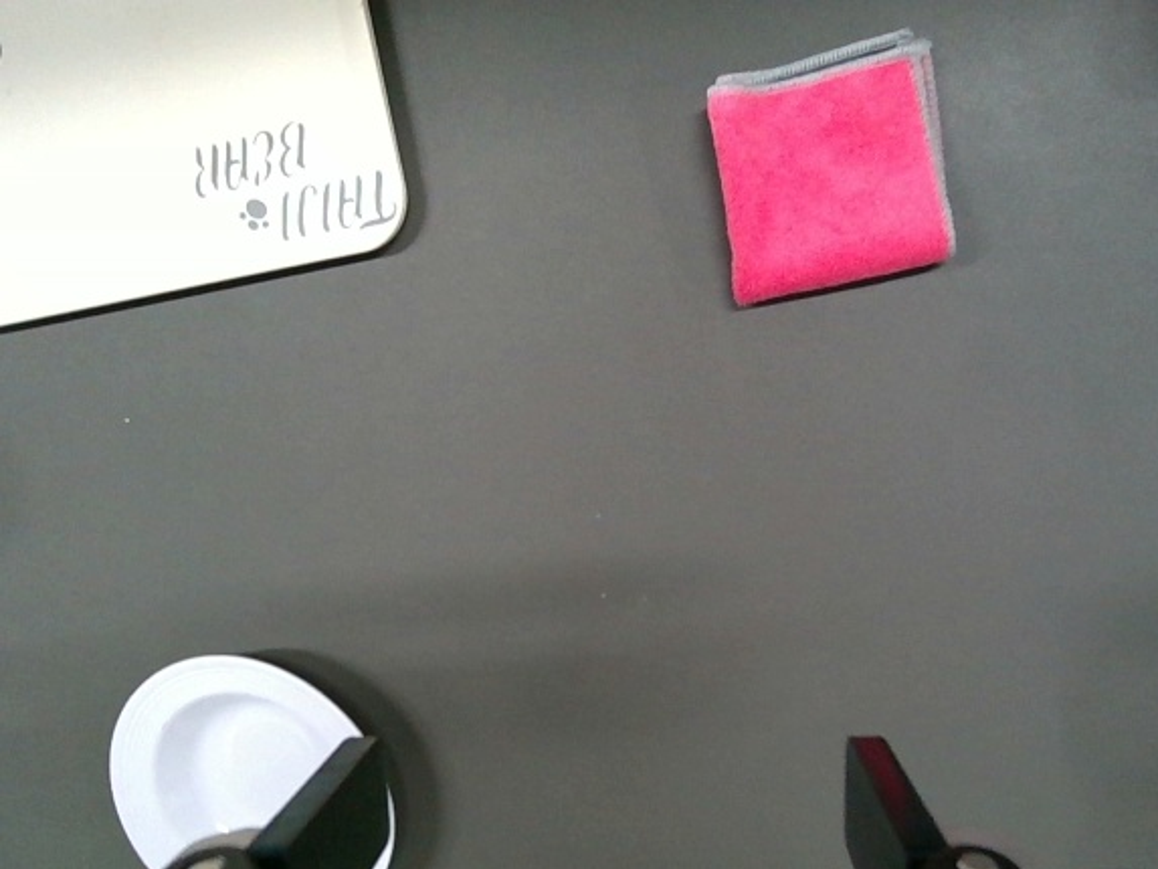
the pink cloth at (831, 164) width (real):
4.7 inches
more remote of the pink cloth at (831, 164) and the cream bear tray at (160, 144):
the cream bear tray
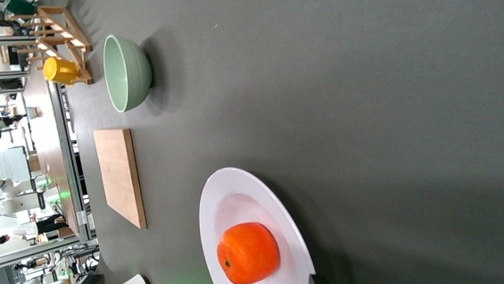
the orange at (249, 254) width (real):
2.5 inches
